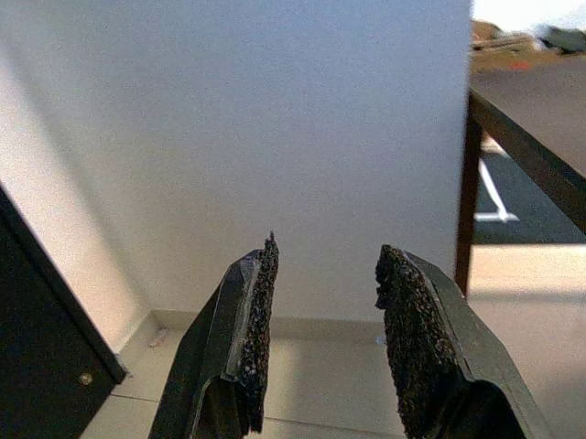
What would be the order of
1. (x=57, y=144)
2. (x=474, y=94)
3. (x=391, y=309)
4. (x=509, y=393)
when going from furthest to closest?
1. (x=57, y=144)
2. (x=474, y=94)
3. (x=391, y=309)
4. (x=509, y=393)

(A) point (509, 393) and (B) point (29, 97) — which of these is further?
(B) point (29, 97)

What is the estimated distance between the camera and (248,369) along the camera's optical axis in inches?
2.77

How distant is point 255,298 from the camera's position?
0.279 ft

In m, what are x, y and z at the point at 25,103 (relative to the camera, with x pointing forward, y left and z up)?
(0.853, 0.618, 0.257)

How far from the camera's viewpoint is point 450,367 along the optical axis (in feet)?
0.22

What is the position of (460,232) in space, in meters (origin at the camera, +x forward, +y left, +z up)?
(0.868, -0.392, -0.042)

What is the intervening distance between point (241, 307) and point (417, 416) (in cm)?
4.5

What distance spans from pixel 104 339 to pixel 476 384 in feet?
3.86

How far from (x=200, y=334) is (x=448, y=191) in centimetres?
83.1

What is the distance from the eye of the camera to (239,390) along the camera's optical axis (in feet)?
0.22

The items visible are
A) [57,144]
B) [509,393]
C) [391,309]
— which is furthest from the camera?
[57,144]

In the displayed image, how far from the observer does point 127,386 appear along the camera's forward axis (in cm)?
108.7

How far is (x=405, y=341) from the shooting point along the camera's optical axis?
0.279 feet

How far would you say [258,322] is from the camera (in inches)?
3.15

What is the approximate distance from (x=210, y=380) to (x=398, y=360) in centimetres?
4.7

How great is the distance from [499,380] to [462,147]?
0.79 m

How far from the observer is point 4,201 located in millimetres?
803

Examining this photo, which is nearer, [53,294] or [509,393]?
[509,393]

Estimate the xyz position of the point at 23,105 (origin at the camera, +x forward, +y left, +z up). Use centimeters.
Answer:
(85.1, 62.1, 25.2)

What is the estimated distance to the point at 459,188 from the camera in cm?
81.0

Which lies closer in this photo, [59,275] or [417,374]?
[417,374]
